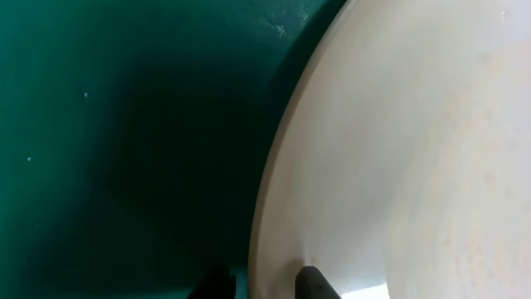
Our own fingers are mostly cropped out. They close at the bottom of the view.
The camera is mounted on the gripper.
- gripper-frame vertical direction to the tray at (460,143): up
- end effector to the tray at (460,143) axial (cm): 1.8
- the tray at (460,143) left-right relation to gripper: right
